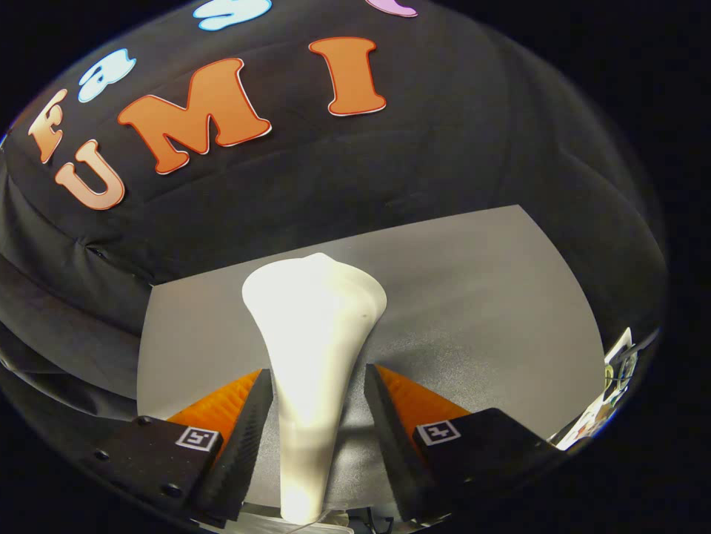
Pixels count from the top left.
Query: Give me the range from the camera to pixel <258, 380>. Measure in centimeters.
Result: Along the camera's viewing axis, pixel <258, 380> is 11.4 centimeters out.
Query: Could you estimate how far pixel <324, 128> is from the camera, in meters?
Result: Seen from the camera, pixel <324, 128> lies at a depth of 0.599 meters.
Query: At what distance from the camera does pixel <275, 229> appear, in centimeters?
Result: Pixel <275, 229> appears at a camera distance of 86.3 centimeters.
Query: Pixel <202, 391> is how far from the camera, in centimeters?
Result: The distance from the camera to pixel <202, 391> is 16.1 centimeters.
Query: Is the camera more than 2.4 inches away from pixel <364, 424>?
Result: Yes.
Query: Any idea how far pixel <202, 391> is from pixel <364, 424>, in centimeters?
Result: Measured point to point, pixel <202, 391> and pixel <364, 424> are 15.4 centimeters apart.
